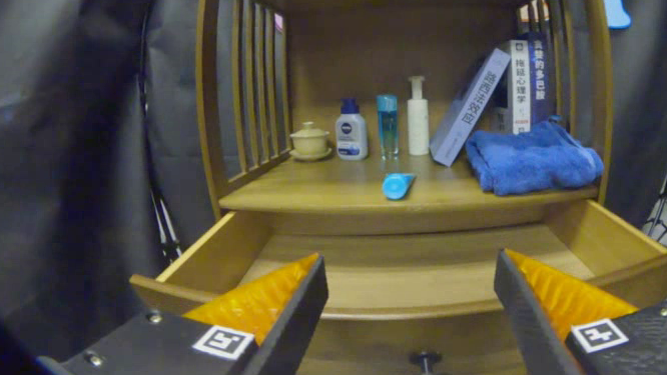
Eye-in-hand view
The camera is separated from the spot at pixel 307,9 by 624 mm.
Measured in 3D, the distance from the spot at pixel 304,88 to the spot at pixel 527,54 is 495 mm.
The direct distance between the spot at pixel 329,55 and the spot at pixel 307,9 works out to 135 mm.
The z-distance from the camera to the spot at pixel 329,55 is 696 mm.
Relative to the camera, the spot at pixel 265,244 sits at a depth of 550 mm.
